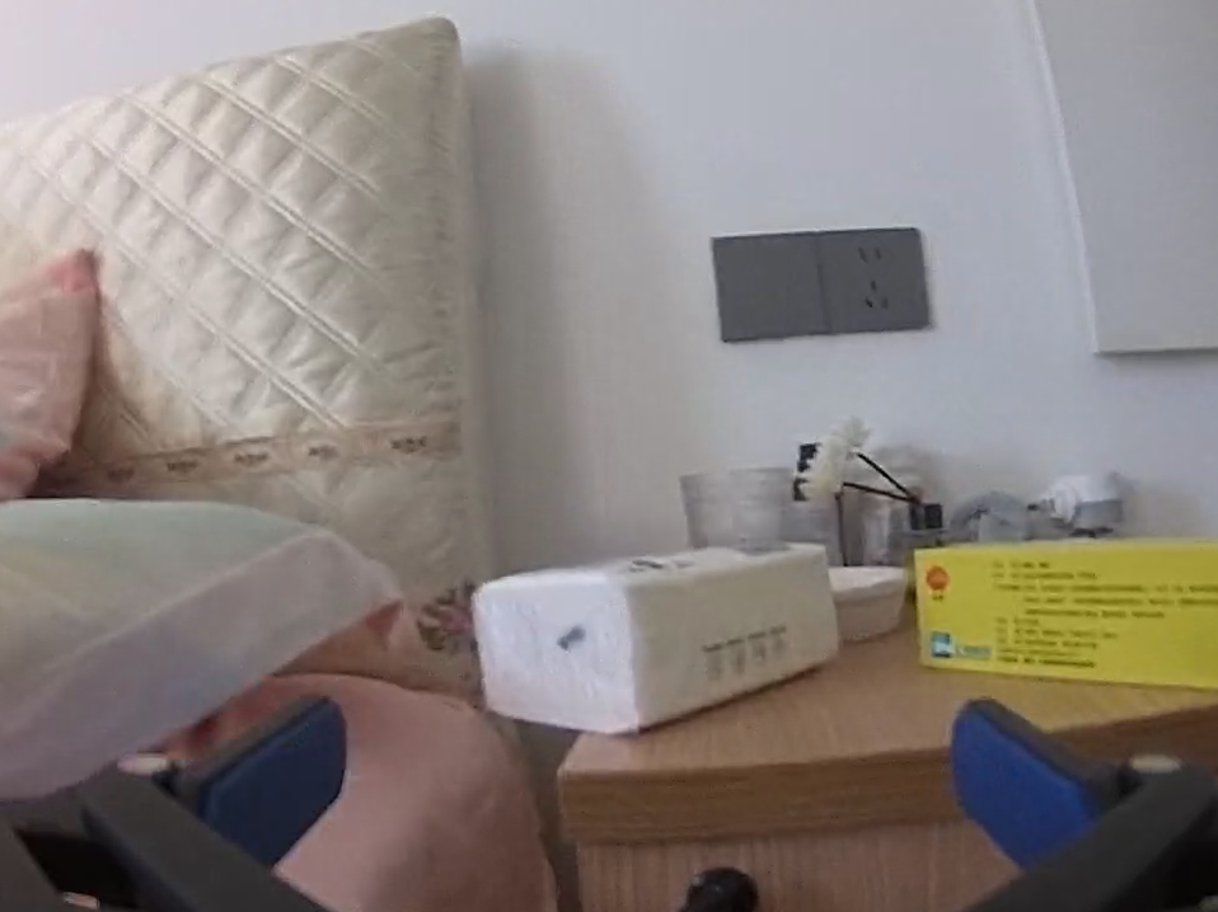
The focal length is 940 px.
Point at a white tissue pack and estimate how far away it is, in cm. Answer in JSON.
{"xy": [635, 642], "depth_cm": 32.1}
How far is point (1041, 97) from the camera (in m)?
0.718
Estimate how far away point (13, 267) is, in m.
0.613
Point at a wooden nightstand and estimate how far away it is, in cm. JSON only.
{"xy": [810, 785], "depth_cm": 27.8}
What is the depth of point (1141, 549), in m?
0.307
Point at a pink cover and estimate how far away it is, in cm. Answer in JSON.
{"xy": [429, 854], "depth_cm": 37.6}
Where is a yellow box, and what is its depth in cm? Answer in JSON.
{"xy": [1128, 614], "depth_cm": 31.1}
